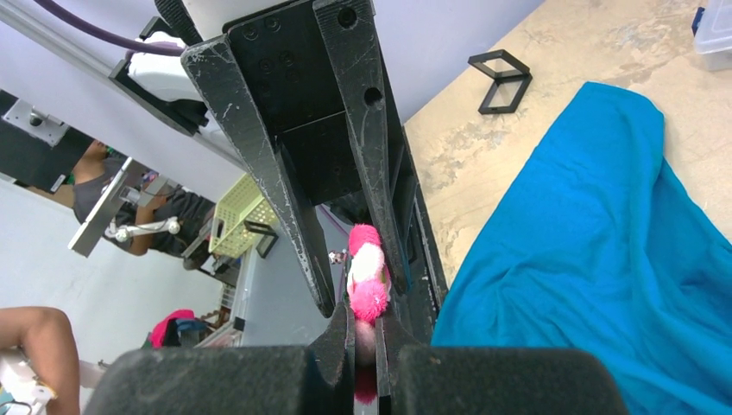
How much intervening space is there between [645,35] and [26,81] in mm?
1232

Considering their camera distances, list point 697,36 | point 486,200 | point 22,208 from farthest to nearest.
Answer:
point 22,208 → point 486,200 → point 697,36

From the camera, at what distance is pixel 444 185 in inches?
24.30

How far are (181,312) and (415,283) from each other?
43.55 inches

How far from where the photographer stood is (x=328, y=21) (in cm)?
14.9

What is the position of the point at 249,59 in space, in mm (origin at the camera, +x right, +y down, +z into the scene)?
(-52, -65, 159)

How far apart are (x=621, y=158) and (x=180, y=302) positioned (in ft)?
10.06

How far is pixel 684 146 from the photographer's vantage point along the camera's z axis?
1.229 feet

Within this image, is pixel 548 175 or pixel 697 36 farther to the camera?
pixel 548 175

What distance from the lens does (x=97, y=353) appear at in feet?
7.59

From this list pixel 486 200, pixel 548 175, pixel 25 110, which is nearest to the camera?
pixel 548 175

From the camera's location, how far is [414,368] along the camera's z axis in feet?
0.12

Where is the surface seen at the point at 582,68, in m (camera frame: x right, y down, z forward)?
(0.294, -0.201, 0.521)

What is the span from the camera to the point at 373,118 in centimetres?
15.7

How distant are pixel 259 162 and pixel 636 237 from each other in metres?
0.32

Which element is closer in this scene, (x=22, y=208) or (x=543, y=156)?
(x=543, y=156)

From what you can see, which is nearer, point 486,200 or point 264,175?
point 264,175

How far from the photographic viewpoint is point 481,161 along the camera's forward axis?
580 millimetres

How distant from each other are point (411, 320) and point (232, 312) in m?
0.61

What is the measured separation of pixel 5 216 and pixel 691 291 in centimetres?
341.8

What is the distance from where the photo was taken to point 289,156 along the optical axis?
190 millimetres

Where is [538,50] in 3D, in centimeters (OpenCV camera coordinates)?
(27.0, -26.3, 60.6)

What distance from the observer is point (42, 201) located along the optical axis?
2637 millimetres
